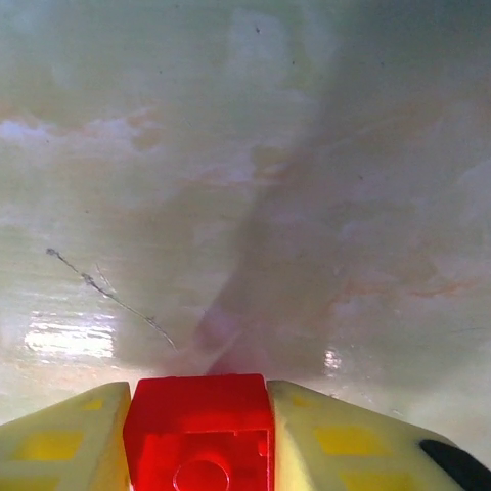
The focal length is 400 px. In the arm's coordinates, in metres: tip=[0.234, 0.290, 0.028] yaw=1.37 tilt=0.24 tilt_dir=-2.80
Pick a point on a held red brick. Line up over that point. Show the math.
Held red brick: pixel (198, 435)
Spot straight below the gripper: (198, 402)
Gap right in the image ≈ 0.001 m
Gap up in the image ≈ -0.004 m
Image right, in the arm's axes = (cos(yaw), sin(yaw)) = (cos(1.37), sin(1.37)) = (0.199, 0.980)
Image up, in the arm's axes = (-sin(yaw), cos(yaw)) = (-0.980, 0.199)
Move = gap right × image right + gap up × image up = 0.001 × (0.199, 0.980) + (-0.004) × (-0.980, 0.199) = (0.004, 0.000) m
Target = tip + move = (0.234, 0.290) + (0.004, 0.000) = (0.238, 0.290) m
Length of the move = √(0.004² + 0.000²) = 0.004 m
Lined up before the move (within 0.02 m)? 0.004 < 0.02, so yes
